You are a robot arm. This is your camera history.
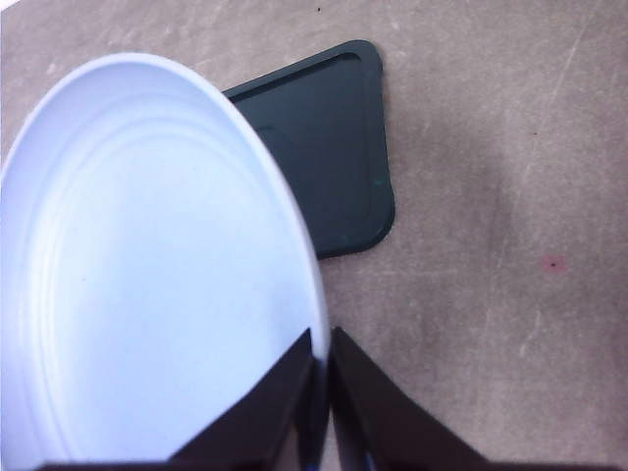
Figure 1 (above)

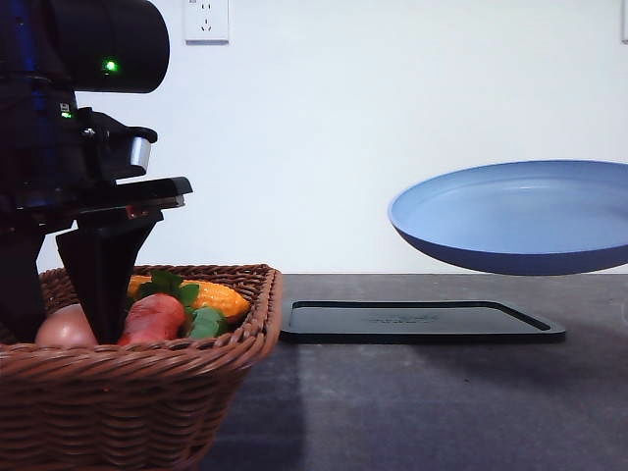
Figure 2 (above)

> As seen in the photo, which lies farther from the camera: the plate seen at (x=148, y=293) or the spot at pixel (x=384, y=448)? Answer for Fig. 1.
the plate seen at (x=148, y=293)
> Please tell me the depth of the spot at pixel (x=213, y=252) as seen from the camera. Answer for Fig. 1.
approximately 0.161 m
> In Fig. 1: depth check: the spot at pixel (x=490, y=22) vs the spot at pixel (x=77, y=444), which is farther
the spot at pixel (x=490, y=22)
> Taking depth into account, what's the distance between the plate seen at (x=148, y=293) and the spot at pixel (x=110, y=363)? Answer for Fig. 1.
approximately 0.040 m
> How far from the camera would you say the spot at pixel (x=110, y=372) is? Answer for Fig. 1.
approximately 0.195 m
